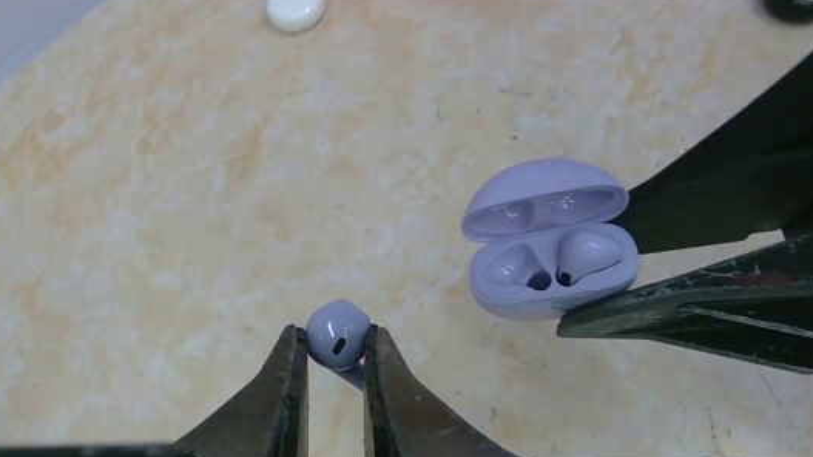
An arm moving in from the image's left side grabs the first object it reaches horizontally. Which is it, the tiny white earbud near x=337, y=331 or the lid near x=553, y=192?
the tiny white earbud
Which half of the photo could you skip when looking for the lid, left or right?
left
